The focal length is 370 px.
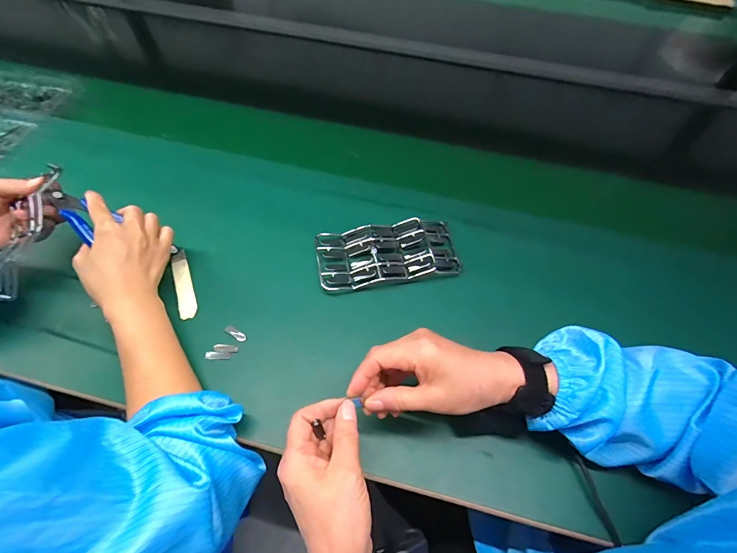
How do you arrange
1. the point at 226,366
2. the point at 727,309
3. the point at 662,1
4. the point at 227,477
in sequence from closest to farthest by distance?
the point at 227,477 < the point at 226,366 < the point at 727,309 < the point at 662,1

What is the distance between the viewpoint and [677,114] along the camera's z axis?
808 millimetres

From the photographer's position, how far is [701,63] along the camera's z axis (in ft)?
3.84

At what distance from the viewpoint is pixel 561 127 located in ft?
3.40

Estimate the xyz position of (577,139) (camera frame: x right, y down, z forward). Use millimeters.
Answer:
(617, -403, 1080)

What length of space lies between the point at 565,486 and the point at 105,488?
0.39 m

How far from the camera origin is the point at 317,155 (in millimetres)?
737

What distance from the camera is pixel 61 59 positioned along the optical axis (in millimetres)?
1739

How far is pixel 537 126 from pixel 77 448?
3.968 feet

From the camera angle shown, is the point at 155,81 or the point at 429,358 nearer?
the point at 429,358

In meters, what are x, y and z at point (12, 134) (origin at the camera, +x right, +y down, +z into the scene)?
(-0.573, -0.228, 0.588)

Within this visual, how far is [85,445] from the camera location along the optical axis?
0.856ft

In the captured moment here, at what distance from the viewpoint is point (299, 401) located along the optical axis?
1.389ft

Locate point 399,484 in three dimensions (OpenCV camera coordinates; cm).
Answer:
(3.0, 20.3, 35.7)

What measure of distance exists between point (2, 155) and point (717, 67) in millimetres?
1857

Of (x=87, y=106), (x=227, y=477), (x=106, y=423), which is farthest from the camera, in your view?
(x=87, y=106)

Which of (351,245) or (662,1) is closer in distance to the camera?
(351,245)

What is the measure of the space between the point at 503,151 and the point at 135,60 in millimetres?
1817

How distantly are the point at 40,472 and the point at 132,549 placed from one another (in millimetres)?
75

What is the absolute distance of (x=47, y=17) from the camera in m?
1.56

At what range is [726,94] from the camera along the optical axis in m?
0.70

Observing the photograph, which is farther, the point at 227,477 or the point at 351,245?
the point at 351,245

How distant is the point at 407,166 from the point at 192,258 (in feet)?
1.46
